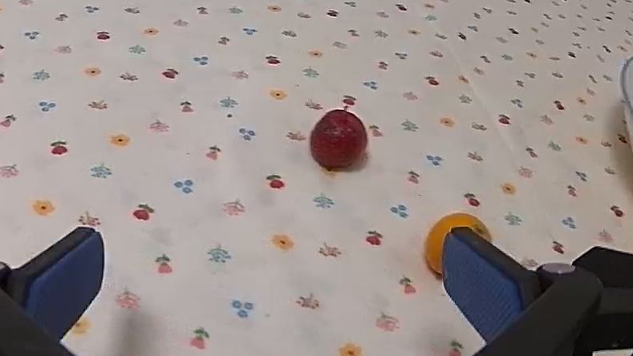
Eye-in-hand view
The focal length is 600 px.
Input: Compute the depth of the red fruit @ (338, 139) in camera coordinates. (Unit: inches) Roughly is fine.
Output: 10 in, roughly.
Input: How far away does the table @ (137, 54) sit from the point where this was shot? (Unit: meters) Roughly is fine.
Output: Roughly 0.29 m from the viewpoint.
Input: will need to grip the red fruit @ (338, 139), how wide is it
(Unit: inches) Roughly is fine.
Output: About 1 in.
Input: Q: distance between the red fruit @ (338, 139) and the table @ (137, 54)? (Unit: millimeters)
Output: Close to 112 mm.
